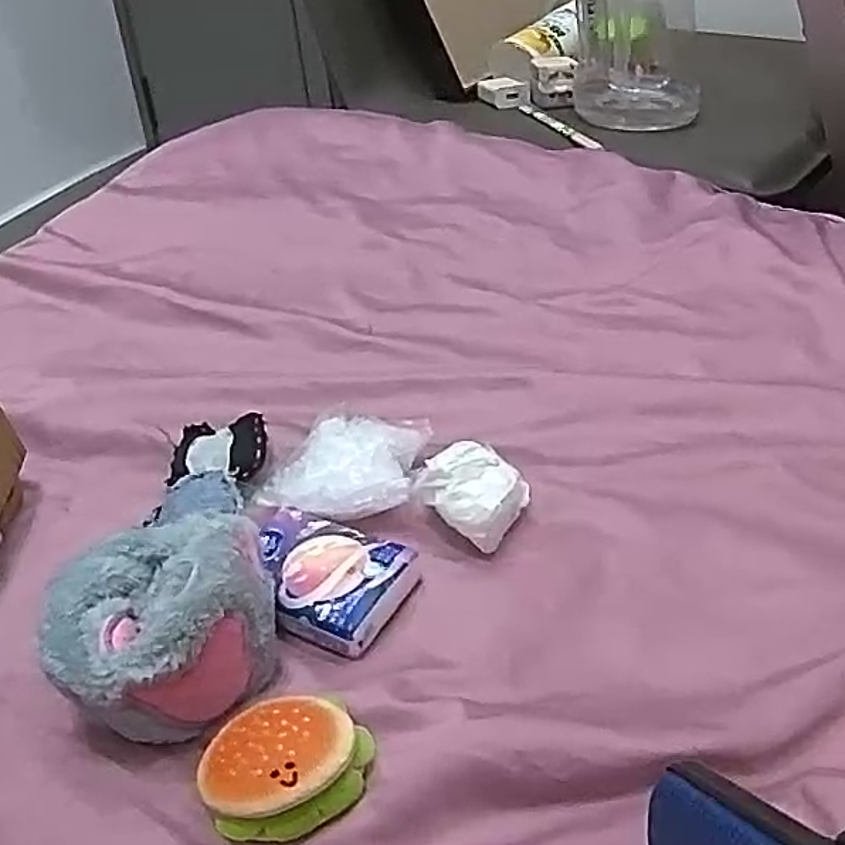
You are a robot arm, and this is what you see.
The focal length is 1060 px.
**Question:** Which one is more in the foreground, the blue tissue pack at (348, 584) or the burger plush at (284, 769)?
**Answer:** The burger plush is nearer.

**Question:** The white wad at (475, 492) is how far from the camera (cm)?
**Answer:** I'd estimate 44.9 centimeters.

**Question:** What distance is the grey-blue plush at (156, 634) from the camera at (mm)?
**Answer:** The depth is 377 millimeters.

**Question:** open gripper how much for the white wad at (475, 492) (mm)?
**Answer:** I'd say 45 millimeters.

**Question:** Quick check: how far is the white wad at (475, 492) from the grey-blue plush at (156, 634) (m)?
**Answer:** Best guess: 0.154 meters.

